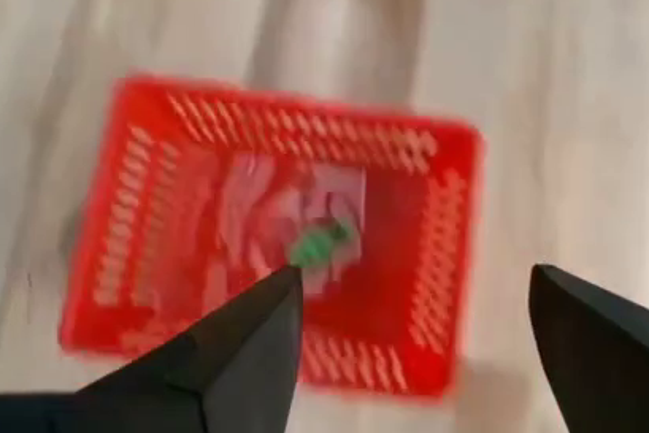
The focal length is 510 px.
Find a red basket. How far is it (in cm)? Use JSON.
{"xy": [230, 164], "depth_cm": 25.6}
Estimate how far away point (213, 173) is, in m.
0.255
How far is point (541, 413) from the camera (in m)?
0.247
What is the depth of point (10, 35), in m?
0.264
